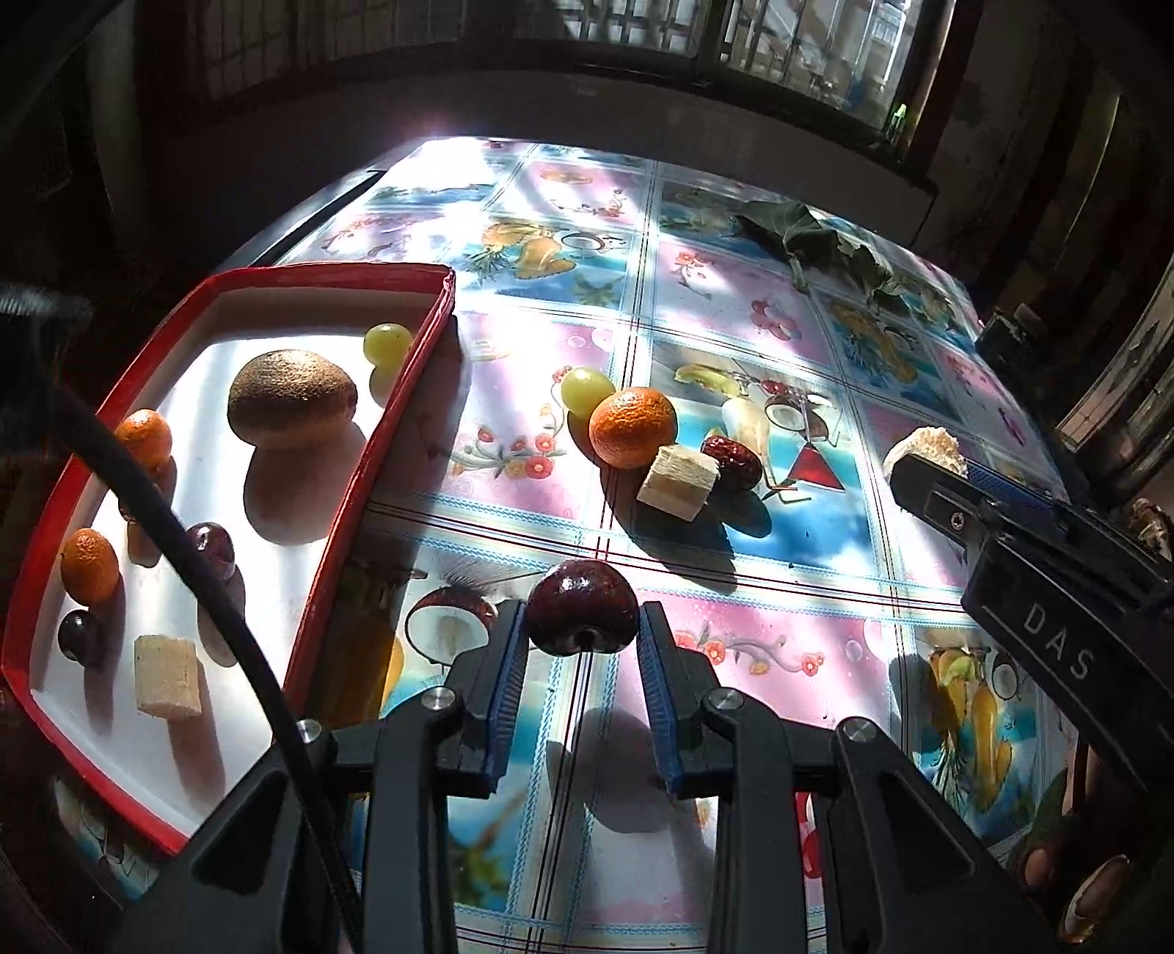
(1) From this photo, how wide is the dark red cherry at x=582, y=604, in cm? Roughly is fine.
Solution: Around 3 cm across.
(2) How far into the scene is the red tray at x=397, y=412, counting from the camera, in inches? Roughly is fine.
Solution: The depth is 7 in.
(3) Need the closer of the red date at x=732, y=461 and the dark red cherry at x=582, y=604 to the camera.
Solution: Pretty sure it's the dark red cherry.
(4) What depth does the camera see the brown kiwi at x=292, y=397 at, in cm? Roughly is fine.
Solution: Roughly 15 cm from the viewpoint.
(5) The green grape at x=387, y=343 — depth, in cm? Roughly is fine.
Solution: Its depth is about 20 cm.
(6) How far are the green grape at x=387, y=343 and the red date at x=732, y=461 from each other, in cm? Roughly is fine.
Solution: The distance is about 17 cm.
